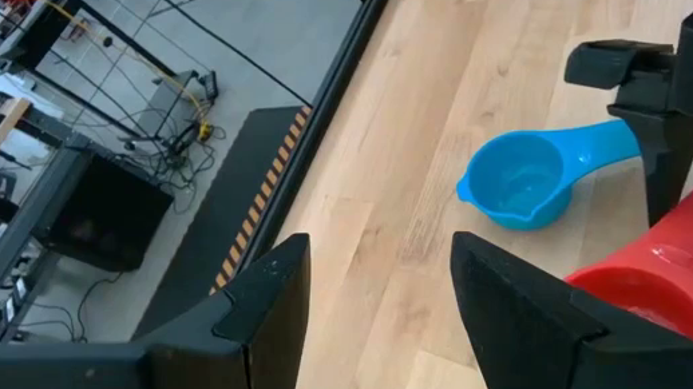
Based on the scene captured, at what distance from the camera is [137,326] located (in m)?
2.064

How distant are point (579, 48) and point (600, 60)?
0.045ft

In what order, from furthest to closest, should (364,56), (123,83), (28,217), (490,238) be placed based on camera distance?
1. (123,83)
2. (28,217)
3. (364,56)
4. (490,238)

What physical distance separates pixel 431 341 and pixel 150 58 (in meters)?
3.038

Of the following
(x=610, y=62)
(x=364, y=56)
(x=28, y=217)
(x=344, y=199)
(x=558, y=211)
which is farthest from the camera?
(x=28, y=217)

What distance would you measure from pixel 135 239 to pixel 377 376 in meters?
2.355

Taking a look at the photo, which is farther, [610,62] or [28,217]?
[28,217]

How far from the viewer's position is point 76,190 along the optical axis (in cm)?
213.9

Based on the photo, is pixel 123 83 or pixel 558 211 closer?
pixel 558 211

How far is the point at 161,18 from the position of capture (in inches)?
153.13

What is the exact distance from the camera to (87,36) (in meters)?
2.786

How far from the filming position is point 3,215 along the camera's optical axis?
2.350m

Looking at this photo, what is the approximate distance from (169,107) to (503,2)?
2.724 m

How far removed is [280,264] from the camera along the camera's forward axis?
8.5cm

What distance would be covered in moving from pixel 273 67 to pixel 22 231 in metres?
1.600

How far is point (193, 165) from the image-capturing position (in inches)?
99.11

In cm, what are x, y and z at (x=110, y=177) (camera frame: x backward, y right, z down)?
(-223.5, -123.2, -9.0)

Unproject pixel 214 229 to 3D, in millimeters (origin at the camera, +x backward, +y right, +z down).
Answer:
(-2021, -615, 162)

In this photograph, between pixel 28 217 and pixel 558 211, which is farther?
pixel 28 217

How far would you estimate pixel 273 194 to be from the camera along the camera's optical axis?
50.5 centimetres

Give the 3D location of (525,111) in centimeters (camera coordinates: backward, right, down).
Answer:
(-38.3, 15.8, -7.4)

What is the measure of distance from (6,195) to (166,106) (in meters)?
1.026

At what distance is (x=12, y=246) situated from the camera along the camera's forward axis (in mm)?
2219
